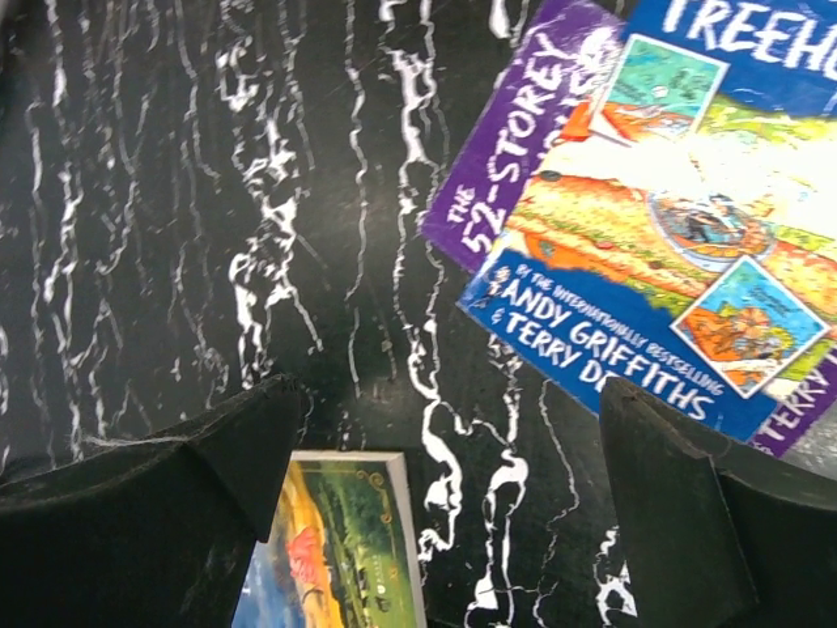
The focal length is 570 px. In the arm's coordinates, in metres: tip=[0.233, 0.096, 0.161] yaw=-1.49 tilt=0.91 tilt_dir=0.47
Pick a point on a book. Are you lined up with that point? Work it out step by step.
Book: pixel (683, 274)
Spot straight below the gripper: (559, 347)
Gap right in the picture ≈ 0.050 m
Gap up in the picture ≈ 0.030 m
Picture right, in the arm's axes = (cos(yaw), sin(yaw)) = (cos(-1.49), sin(-1.49)) = (0.081, -0.997)
Picture up, in the arm's axes = (-sin(yaw), cos(yaw)) = (0.997, 0.081)
Move = gap right × picture right + gap up × picture up = 0.050 × (0.081, -0.997) + 0.030 × (0.997, 0.081) = (0.034, -0.047) m
Goal = tip + move = (0.233, 0.096) + (0.034, -0.047) = (0.267, 0.049) m
Distance to move = √(0.034² + (-0.047)²) = 0.058 m
Lined up (within 0.02 m)? 0.058 ≥ 0.02, so no
